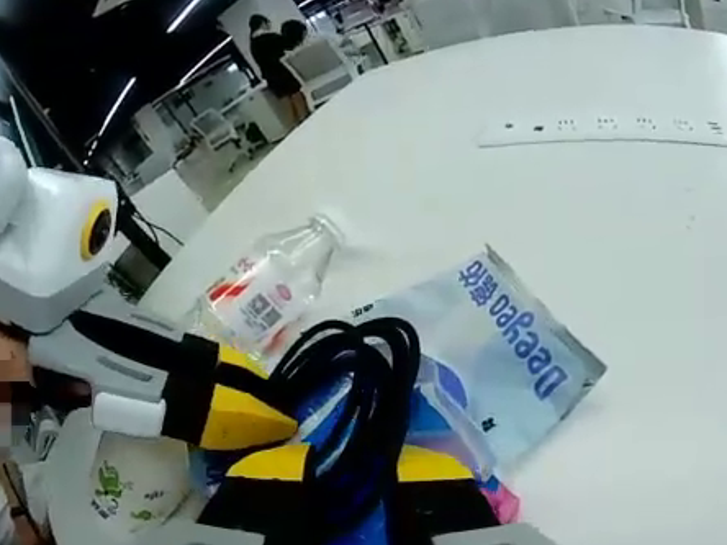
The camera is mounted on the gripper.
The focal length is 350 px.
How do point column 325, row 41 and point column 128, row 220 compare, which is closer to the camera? Point column 128, row 220.
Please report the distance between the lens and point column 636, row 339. Around 4.9 inches.
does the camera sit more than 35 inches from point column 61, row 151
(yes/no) No.
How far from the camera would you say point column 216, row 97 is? Around 168.4 inches.
